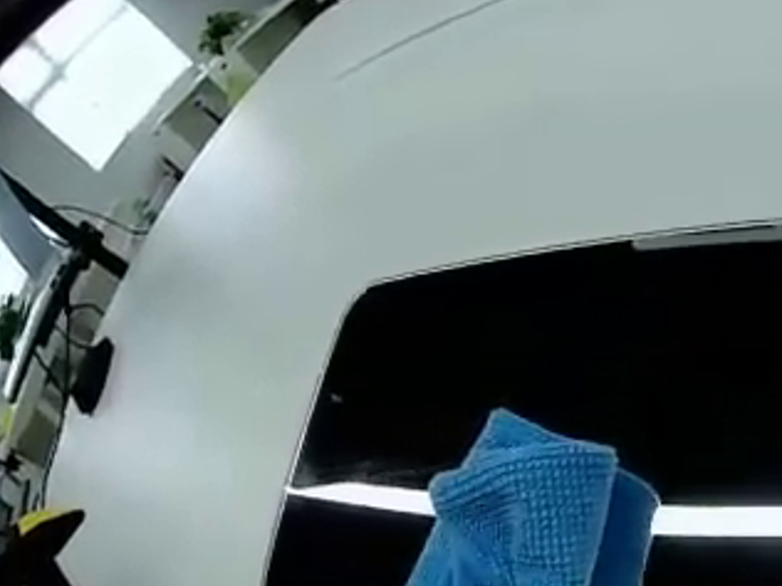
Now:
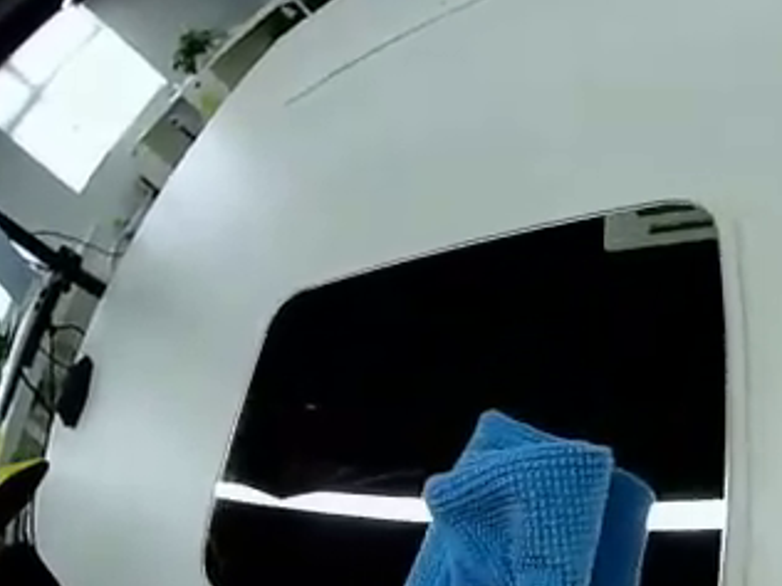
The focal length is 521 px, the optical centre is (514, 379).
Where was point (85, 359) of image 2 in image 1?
[104, 342]
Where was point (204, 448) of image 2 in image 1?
[244, 443]
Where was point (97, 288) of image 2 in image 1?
[118, 267]
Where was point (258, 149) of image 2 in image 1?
[291, 135]
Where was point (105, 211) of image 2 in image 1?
[126, 189]
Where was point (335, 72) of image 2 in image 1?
[384, 50]
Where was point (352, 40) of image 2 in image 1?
[401, 19]
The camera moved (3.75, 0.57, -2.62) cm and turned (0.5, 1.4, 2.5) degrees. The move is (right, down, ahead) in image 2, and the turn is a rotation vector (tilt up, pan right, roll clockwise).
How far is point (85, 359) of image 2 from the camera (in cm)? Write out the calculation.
Same point in image 1: (104, 342)
Lens distortion: too large to triangulate
Depth by eye ≈ 50.3 cm
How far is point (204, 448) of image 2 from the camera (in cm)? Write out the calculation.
Same point in image 1: (244, 443)
Lens distortion: too large to triangulate
Depth by eye ≈ 25.9 cm
